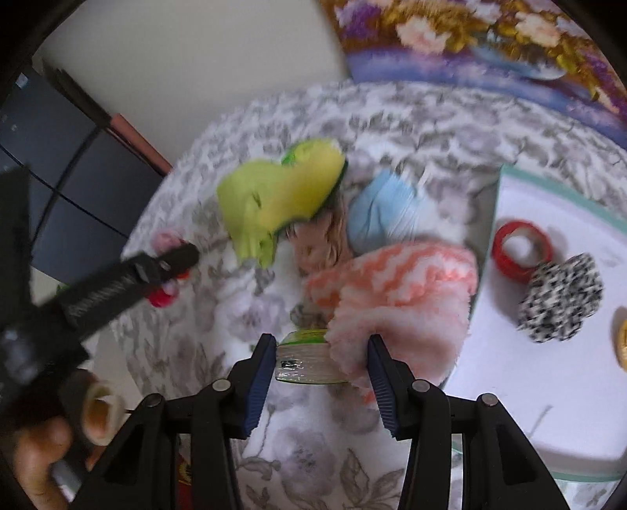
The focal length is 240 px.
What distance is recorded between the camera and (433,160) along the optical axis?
0.730ft

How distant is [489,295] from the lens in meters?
0.15

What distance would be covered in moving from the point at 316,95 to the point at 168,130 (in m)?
0.93

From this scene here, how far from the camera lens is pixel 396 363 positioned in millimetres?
89

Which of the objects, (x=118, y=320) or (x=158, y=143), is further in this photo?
(x=158, y=143)

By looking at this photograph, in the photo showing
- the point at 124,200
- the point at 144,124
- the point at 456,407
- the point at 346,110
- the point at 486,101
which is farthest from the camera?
the point at 124,200

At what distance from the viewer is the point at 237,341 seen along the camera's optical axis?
0.24 meters

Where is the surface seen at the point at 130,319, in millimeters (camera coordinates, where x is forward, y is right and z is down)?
(366, -372, 85)

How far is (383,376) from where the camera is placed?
3.33 inches

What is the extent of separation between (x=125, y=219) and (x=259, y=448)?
1.45 meters

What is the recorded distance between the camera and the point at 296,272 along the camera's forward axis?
0.785 feet

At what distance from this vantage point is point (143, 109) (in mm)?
727

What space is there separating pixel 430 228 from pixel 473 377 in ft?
0.43

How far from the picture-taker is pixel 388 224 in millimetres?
192

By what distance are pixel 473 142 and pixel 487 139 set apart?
0.02 metres

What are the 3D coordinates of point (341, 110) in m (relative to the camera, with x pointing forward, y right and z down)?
(0.329, 0.040, -0.273)

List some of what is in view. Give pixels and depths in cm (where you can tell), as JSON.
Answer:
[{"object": "peach zigzag fleece cloth", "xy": [396, 290]}, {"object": "red tape roll", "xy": [521, 245], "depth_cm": 15.1}, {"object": "leopard-print scrunchie", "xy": [560, 302]}, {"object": "light blue cloth", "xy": [384, 212], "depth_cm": 19.6}, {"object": "green tissue pack", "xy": [306, 359], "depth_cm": 12.1}]

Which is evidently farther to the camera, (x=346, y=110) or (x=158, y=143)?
(x=158, y=143)
